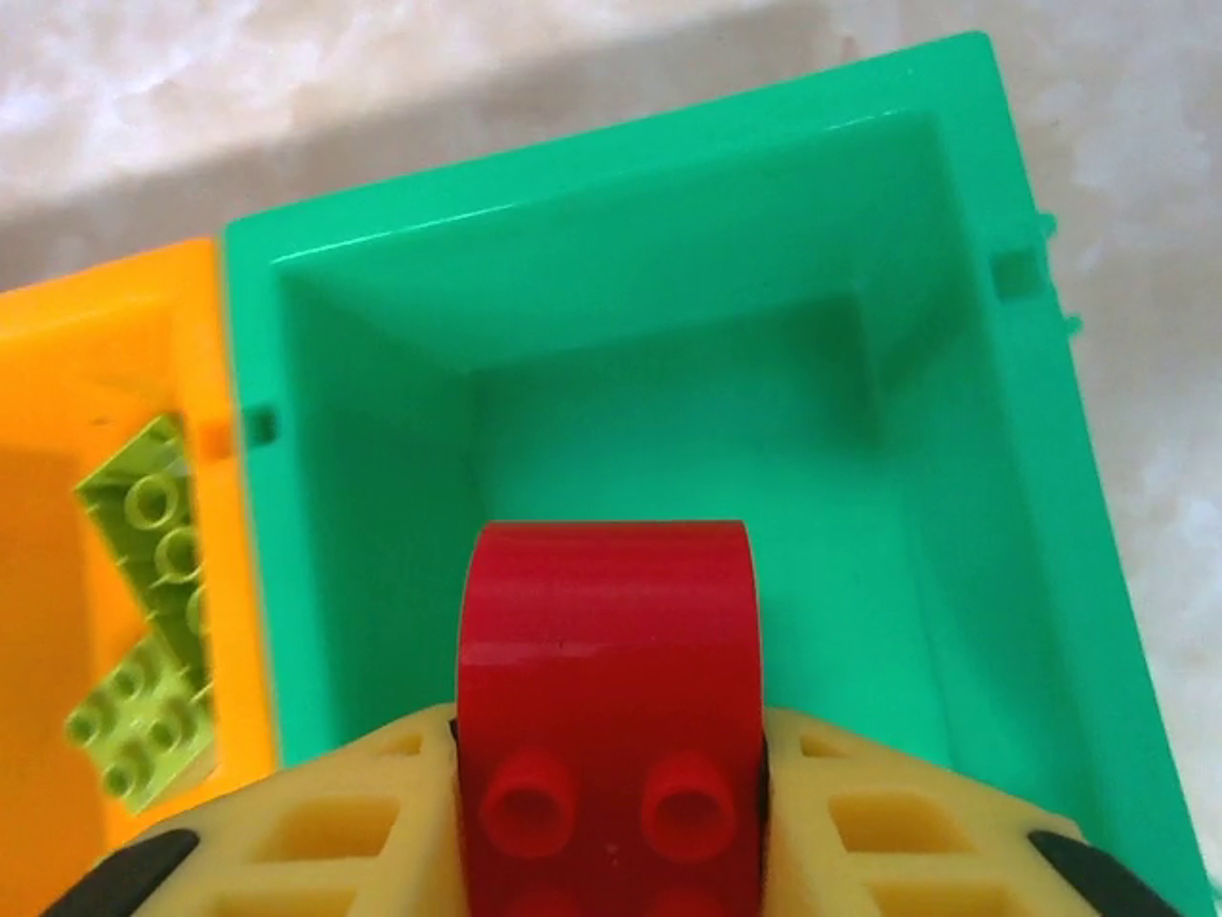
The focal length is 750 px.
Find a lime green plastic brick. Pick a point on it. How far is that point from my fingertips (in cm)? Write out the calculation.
Where the fingertips would meet: at (616, 750), depth ≈ 9.3 cm
Lime green plastic brick: at (142, 725), depth ≈ 18.0 cm
Forward = object depth − fingertip depth = 18.0 − 9.3 = 8.7 cm
Right of the fingertips ≈ -11.4 cm
Down from the fingertips ≈ 2.7 cm
Total distance = √(forward² + right² + down²) = √(8.7² + (-11.4)² + 2.7²) = 14.6 cm
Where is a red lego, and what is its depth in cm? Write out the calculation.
Position in the image: (613, 705)
Edges: (459, 719), (760, 719)
Size in pixels = 760 − 459 = 301 px
True size ≈ 3.1 cm
Depth = focal length × true size ÷ size in pixels = 750 × 3.1 ÷ 301 = 7.7 cm
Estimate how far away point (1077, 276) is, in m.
0.17
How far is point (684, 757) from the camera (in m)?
0.08
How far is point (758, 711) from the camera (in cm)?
7.8
